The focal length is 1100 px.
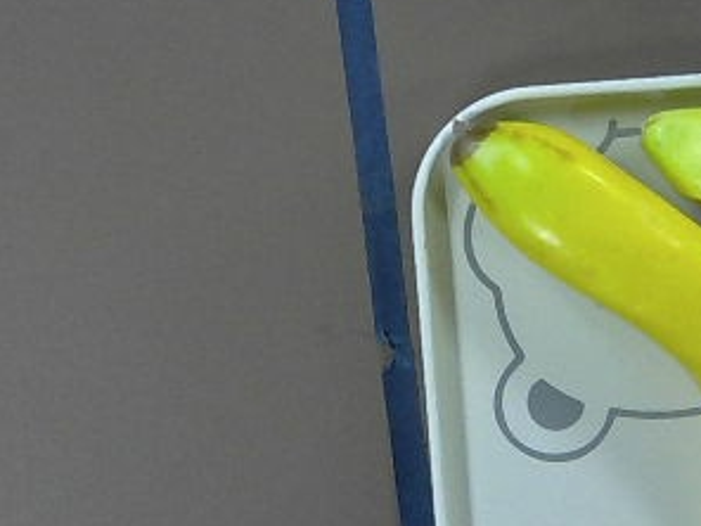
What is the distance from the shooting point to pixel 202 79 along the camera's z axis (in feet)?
1.03

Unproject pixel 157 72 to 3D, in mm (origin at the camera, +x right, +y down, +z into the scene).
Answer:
(-56, -55, 315)

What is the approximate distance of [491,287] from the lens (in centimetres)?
32.3

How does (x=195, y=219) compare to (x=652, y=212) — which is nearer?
(x=652, y=212)

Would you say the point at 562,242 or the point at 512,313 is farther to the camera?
the point at 512,313

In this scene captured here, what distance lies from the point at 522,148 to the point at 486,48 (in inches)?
1.63

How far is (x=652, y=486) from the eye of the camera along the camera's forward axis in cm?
33.2

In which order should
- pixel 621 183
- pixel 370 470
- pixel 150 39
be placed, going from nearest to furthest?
pixel 621 183 → pixel 150 39 → pixel 370 470

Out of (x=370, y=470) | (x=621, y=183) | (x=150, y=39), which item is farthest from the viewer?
(x=370, y=470)

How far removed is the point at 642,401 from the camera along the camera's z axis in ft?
1.08

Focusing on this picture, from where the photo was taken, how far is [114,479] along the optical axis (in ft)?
1.11

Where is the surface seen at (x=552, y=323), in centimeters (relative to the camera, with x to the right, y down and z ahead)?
(5.9, 1.7, 32.5)

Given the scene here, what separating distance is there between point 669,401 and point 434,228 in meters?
0.09

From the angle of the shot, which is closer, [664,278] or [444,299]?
[664,278]

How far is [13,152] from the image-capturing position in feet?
1.05

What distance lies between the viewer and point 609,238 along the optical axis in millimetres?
287

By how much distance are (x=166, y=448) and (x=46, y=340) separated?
0.159 feet

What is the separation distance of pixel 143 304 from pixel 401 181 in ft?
0.28

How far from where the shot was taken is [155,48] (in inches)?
12.36

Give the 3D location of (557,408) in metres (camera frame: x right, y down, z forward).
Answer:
(0.061, 0.042, 0.329)

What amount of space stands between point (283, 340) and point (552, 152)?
0.10 meters

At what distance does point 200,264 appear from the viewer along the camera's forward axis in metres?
0.33
